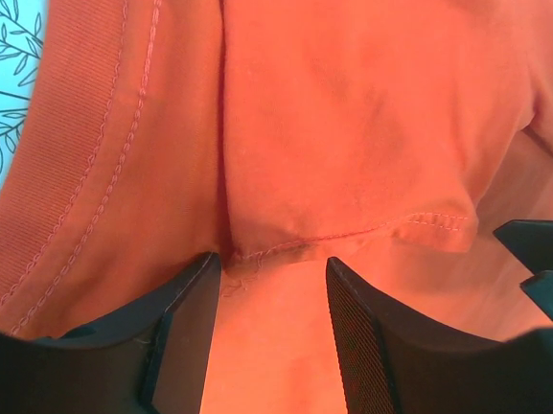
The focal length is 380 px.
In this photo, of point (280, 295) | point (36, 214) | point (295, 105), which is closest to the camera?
point (36, 214)

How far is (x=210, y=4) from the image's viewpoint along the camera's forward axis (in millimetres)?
107

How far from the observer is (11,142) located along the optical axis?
0.340 ft

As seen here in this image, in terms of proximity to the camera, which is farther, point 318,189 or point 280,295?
point 280,295

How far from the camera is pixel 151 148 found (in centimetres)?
11.7

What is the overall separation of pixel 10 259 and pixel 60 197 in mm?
23

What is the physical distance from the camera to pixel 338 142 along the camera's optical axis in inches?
5.77

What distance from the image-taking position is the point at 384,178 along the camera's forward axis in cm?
15.8

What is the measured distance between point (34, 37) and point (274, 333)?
155mm

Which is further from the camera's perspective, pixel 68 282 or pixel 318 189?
pixel 318 189

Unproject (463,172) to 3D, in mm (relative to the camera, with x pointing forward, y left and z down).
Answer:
(176, -88, -16)

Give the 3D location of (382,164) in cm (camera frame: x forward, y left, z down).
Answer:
(15.6, -4.4, -1.8)

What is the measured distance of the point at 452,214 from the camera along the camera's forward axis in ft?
0.563

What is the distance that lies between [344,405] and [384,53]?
0.122m

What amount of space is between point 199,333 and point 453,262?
18.4cm

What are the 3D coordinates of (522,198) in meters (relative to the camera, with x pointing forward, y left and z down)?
(0.245, -0.162, -0.005)

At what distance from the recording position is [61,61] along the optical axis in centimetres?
10.0

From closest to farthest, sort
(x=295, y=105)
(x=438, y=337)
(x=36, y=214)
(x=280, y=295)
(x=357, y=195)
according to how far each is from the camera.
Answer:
(x=438, y=337), (x=36, y=214), (x=295, y=105), (x=357, y=195), (x=280, y=295)

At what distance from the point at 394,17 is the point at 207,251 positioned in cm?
11.2

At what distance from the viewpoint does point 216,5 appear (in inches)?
4.25

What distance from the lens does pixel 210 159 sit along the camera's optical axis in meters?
0.128

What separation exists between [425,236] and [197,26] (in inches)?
5.28

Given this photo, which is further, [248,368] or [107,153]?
[248,368]
